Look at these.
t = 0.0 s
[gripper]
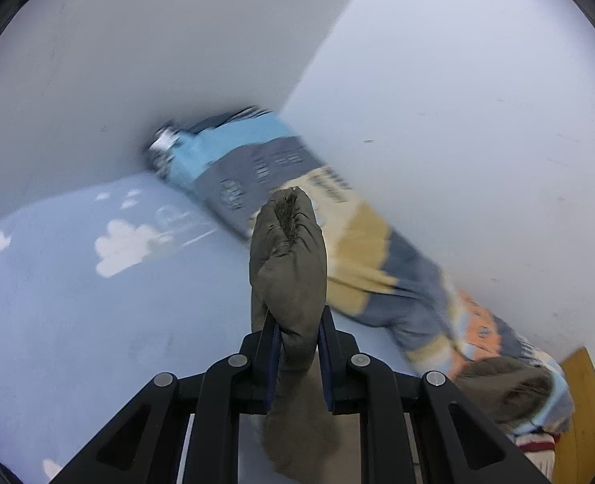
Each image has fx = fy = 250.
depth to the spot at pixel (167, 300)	0.33 m
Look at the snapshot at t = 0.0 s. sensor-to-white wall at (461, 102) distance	0.59 m
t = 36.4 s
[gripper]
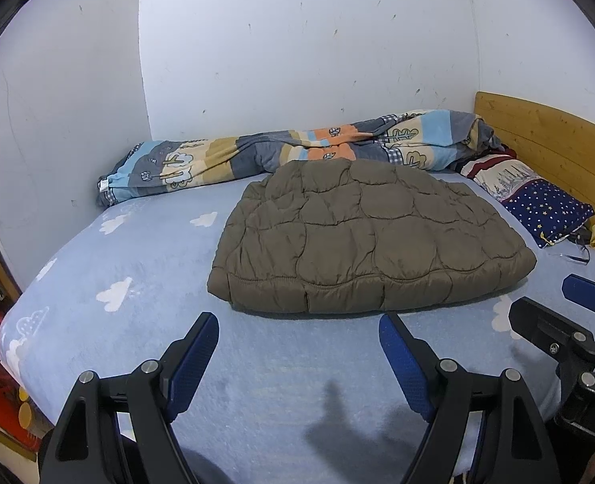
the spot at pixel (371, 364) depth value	0.25 m
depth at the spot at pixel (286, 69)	1.00 m
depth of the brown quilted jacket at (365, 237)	0.32 m
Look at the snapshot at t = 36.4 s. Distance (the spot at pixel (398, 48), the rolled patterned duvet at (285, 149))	0.89 m
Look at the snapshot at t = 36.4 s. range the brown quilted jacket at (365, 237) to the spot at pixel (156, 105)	1.39 m
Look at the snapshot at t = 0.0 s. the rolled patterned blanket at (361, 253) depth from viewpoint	0.50 m
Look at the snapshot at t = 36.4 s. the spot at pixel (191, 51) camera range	0.91 m
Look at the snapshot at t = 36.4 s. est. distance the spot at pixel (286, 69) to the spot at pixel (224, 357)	1.23 m
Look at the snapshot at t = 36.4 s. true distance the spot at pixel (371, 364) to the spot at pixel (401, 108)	1.28 m
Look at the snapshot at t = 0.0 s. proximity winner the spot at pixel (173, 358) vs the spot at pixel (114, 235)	the spot at pixel (173, 358)
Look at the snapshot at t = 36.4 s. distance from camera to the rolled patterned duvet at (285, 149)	0.80 m
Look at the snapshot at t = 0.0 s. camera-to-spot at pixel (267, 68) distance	0.60 m
